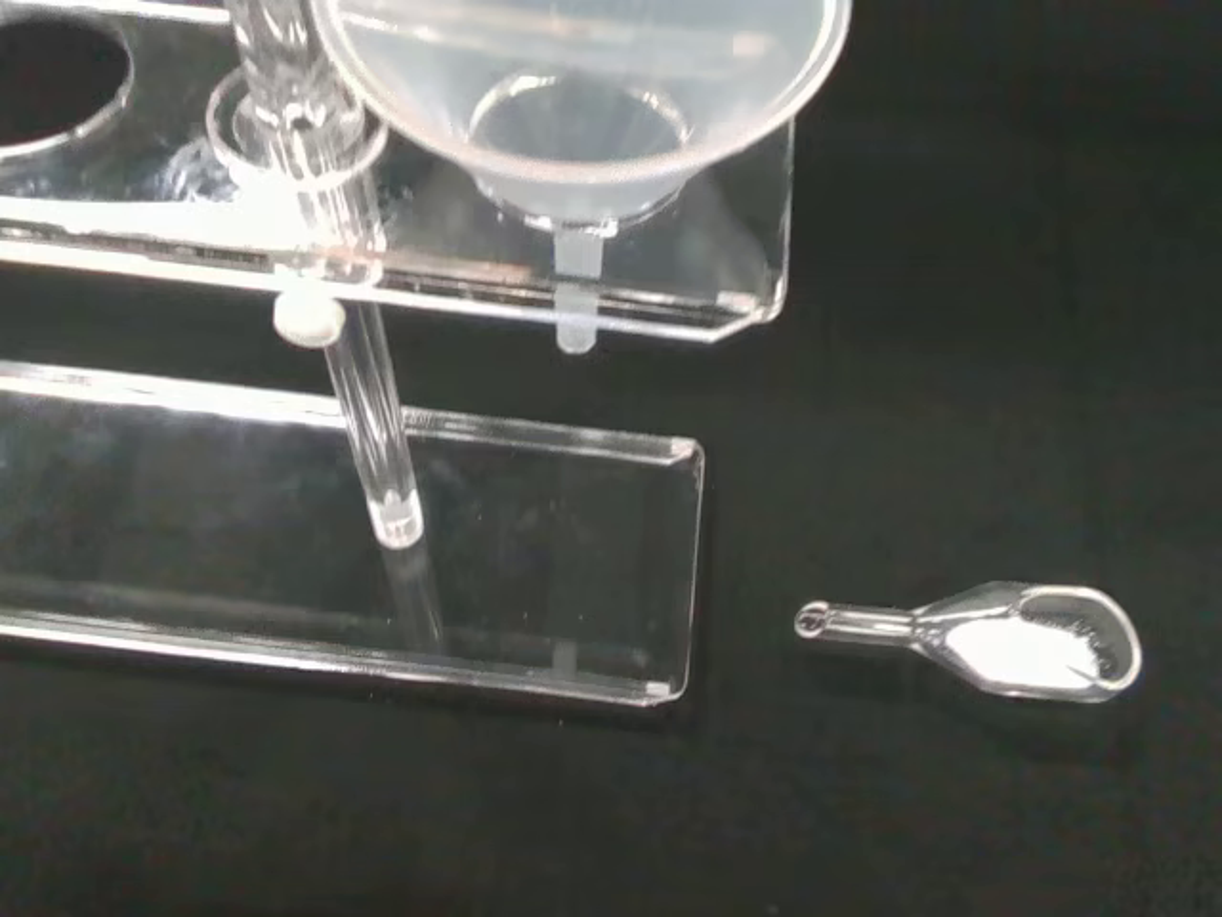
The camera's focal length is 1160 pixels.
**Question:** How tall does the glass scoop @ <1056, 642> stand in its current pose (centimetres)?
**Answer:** 2.4

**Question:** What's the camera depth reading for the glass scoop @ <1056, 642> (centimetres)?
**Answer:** 37.4

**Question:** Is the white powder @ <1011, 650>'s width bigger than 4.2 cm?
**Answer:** nope

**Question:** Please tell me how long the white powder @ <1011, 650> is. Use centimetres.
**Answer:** 4.8

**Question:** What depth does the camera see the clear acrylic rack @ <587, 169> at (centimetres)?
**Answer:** 18.4

